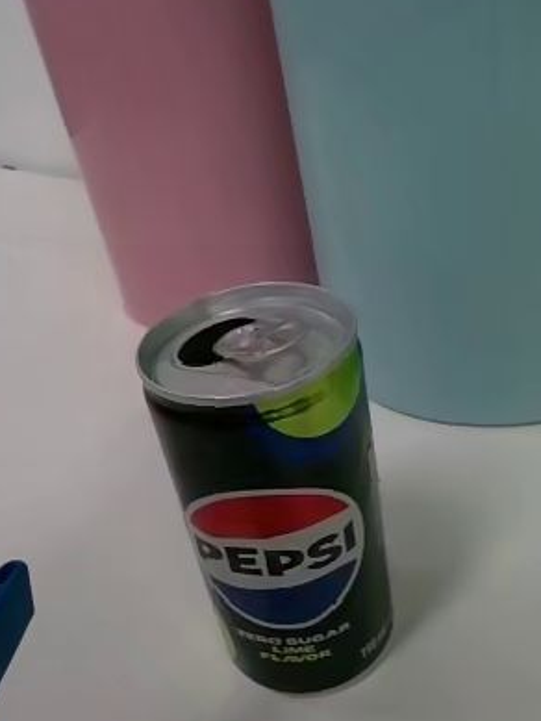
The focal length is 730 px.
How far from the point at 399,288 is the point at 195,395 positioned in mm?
135

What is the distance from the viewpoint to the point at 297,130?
27.8cm

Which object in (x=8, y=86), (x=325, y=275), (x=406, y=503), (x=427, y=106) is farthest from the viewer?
(x=8, y=86)

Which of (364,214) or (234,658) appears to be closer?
(234,658)

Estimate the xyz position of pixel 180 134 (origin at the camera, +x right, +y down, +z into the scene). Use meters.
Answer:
(-0.040, -0.100, 0.325)

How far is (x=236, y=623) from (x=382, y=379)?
13.7 centimetres

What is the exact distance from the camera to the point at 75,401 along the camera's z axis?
360 mm

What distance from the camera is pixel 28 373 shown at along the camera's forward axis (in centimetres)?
39.1

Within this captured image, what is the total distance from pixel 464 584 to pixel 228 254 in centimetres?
19.6

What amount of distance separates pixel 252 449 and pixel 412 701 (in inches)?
3.65

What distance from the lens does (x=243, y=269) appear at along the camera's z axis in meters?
0.359

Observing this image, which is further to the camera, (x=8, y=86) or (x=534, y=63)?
(x=8, y=86)

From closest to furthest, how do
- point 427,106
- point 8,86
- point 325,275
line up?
point 427,106, point 325,275, point 8,86

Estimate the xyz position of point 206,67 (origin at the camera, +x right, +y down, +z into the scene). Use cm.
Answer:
(-2.7, -12.3, 30.7)

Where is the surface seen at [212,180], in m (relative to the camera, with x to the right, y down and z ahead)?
(-0.026, -0.082, 0.335)

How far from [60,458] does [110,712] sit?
0.440 ft

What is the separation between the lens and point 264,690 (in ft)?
0.672

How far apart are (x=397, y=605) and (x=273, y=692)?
4.6 cm

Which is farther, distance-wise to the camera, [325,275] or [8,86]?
[8,86]

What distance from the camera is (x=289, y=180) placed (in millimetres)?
338

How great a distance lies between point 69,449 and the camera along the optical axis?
1.065 feet

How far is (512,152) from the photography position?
0.225 m

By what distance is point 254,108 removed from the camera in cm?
31.7
